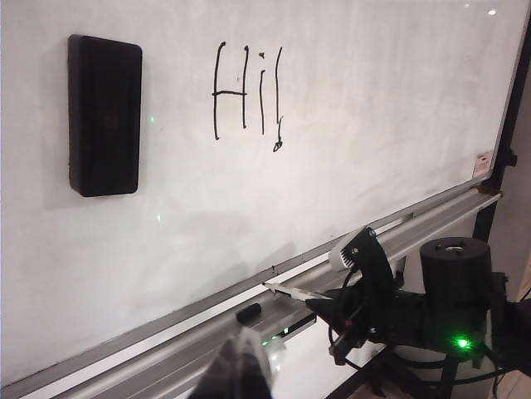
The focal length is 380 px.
Query: Need the black rectangular eraser at x=104, y=66's length. Use inches. Tell me briefly.
Result: It measures roughly 4.9 in.
Query: Tell me how far into the scene the black rectangular eraser at x=104, y=66 sits, measured from the camera. Use inches. Tell me briefly.
Result: It's about 11.5 in away.
Query: Give an estimate of the distance between the whiteboard at x=393, y=87 and the black rectangular eraser at x=104, y=66. Use inches. Tell me briefly.
Result: The distance is about 18.1 in.
